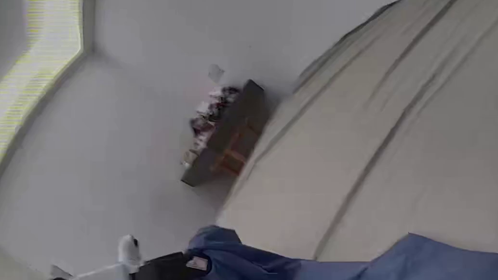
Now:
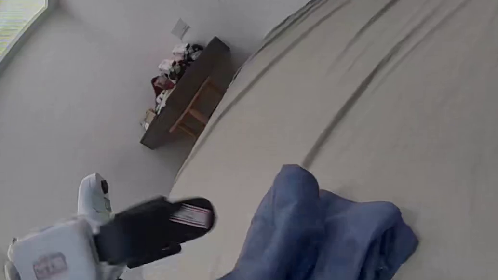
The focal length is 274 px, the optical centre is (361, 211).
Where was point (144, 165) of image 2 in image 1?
[186, 201]
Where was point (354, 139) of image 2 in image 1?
[389, 182]
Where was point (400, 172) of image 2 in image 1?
[434, 214]
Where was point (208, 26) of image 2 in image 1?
[243, 70]
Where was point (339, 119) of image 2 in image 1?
[374, 163]
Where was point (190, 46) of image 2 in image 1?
[226, 89]
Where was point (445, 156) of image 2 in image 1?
[474, 197]
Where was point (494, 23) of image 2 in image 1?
out of view
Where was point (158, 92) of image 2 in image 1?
[197, 134]
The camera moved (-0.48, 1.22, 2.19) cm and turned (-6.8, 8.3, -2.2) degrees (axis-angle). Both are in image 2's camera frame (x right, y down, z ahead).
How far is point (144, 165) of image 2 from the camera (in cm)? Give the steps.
In image 1: (186, 201)
Lens distortion: too large to triangulate
Depth ≈ 181.2 cm
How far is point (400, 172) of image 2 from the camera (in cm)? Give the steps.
In image 1: (434, 214)
Lens distortion: small
Corrected for the turn = (434, 214) rotated by (6.8, -8.3, 2.2) degrees = (393, 184)
Shift in y = 184 − 172 = 12 px
Pixels from centre = 184 − 211 = -27 px
Depth = (focal length × move down − pixels from centre × move ahead) / shift = (274 × 1.22 − (-27) × 2.19) / 12 = (334.28 − (-59.13)) / 12 = 393.41 / 12 = 32.8 cm
